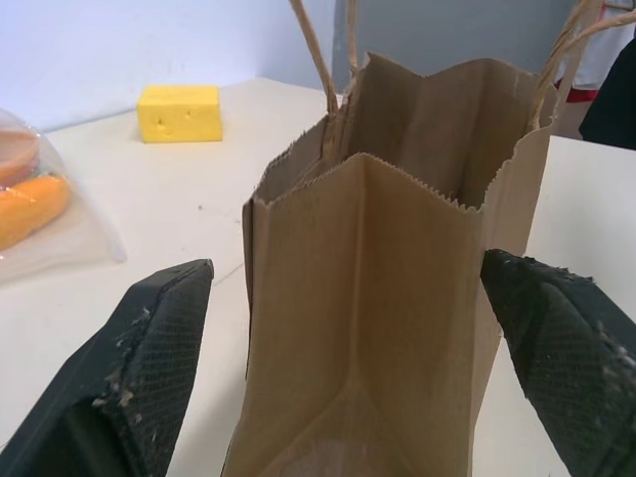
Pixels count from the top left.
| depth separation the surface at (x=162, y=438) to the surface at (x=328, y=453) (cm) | 9.0 |
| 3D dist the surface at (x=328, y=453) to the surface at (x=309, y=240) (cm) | 9.7 |
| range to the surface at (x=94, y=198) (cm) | 37.9 |
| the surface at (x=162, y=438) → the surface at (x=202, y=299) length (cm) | 3.1 |
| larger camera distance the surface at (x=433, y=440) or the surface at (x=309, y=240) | surface at (x=433, y=440) |
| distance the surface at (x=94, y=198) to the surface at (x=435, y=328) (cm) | 36.5 |
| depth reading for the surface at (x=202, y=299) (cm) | 9.3 |
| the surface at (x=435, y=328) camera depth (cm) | 11.3 |
